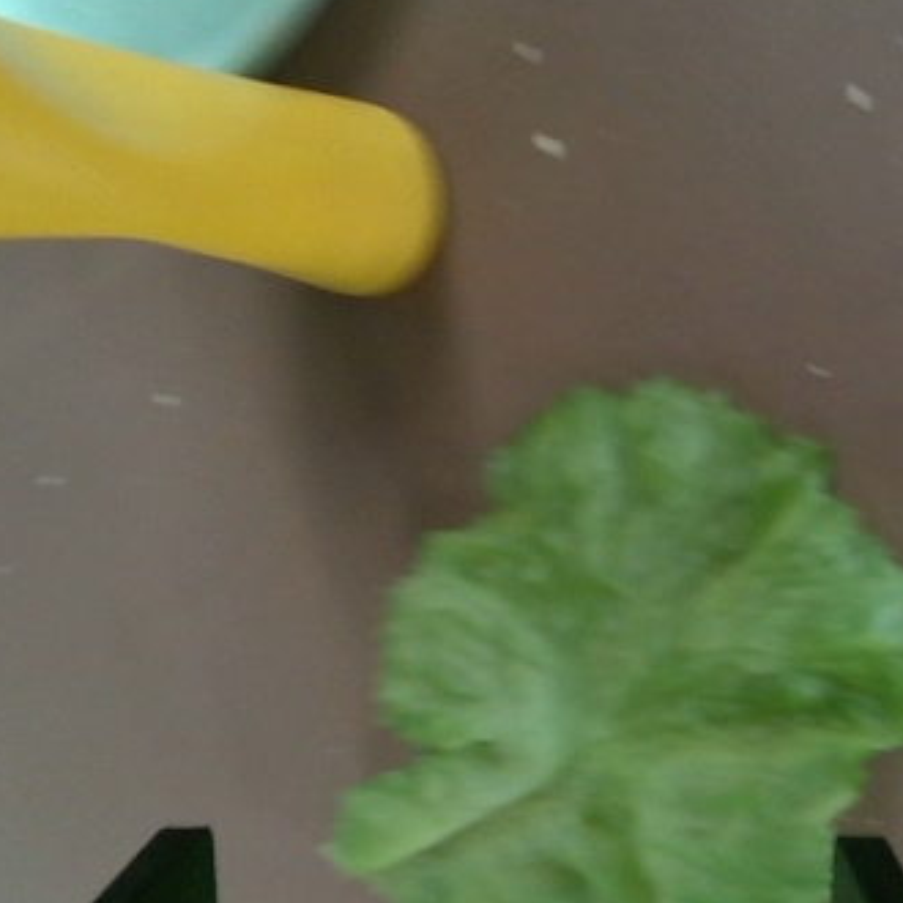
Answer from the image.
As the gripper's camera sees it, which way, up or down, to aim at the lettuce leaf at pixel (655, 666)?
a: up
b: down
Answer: a
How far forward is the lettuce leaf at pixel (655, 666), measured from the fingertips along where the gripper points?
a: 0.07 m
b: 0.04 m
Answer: a
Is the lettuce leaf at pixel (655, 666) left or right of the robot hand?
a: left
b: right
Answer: b
